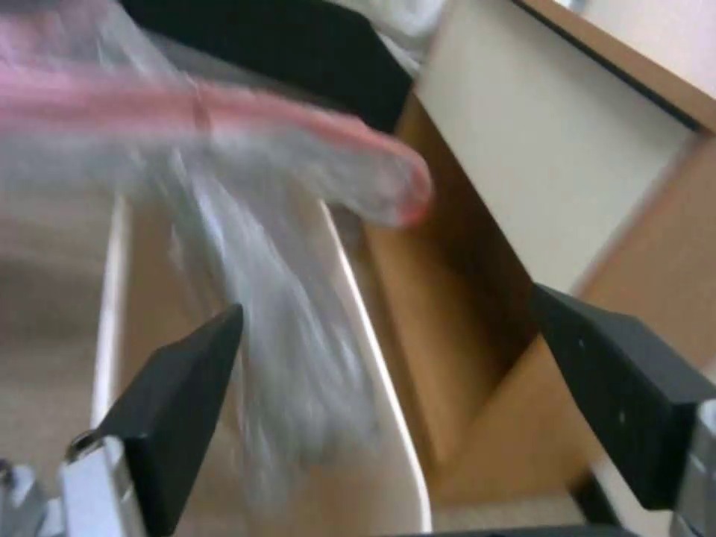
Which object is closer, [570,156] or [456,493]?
[570,156]

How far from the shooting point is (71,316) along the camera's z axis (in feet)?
1.582

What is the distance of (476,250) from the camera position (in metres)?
0.832

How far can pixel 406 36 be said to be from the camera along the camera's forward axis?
612mm

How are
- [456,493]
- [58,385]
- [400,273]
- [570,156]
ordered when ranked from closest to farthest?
[570,156]
[58,385]
[456,493]
[400,273]

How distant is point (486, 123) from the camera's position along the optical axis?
0.449m

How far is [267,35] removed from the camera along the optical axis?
570 mm

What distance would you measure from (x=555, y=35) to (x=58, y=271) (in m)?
0.664

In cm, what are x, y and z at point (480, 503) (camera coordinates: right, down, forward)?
(19.6, 28.0, 57.4)

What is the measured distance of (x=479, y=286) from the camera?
29.43 inches

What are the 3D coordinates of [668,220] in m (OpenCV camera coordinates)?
(0.258, -0.031, 0.297)

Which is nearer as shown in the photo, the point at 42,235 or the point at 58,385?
the point at 58,385

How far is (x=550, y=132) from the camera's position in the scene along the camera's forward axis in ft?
1.201

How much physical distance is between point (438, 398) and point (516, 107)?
308 millimetres

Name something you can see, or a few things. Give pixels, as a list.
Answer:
- bag (245, 245)

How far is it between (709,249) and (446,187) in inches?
16.82

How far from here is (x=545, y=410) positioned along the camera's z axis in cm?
44.9

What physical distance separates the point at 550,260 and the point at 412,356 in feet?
0.822
